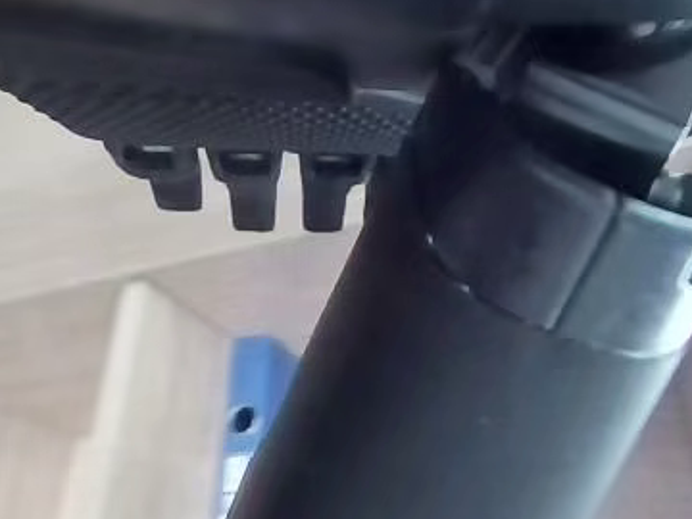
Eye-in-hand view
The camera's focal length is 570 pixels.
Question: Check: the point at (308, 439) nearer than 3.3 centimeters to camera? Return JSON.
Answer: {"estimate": false}

